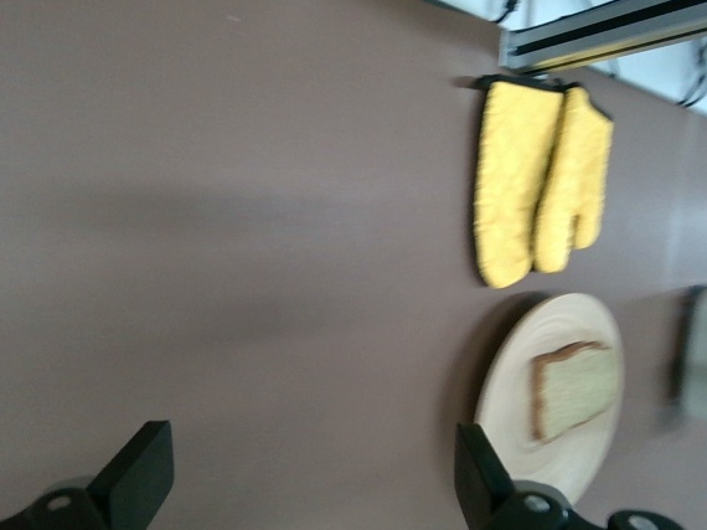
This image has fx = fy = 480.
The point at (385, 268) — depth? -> 47.5 centimetres.
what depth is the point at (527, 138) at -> 55.2 centimetres.
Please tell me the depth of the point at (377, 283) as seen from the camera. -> 47.1 centimetres.
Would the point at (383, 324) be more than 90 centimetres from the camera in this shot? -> No.
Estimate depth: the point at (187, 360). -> 37.0 centimetres.
